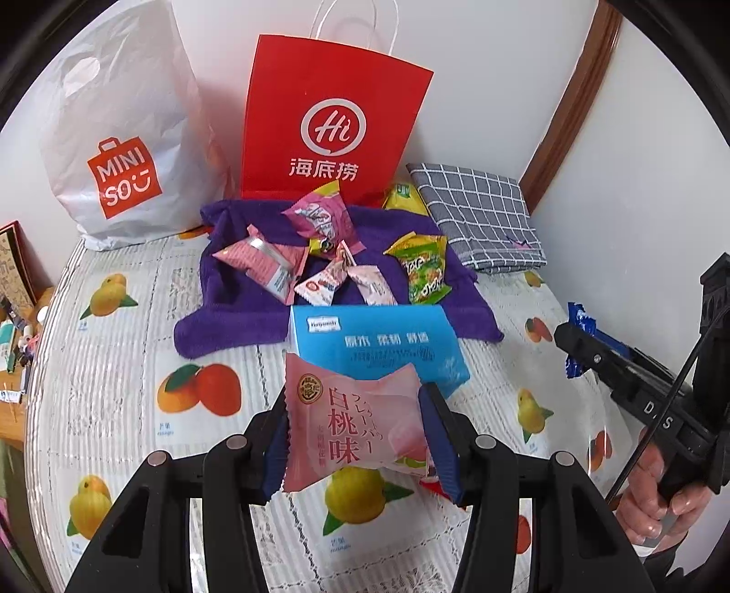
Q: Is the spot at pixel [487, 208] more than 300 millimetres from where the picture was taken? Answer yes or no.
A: Yes
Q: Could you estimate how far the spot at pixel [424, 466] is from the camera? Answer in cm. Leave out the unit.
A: 12
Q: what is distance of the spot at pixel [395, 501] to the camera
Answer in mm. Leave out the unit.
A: 203
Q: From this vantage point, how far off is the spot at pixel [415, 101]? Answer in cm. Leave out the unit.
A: 29
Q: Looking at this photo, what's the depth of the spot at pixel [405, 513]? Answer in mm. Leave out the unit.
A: 197
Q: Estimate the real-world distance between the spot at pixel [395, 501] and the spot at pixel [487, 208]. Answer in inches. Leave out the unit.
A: 22
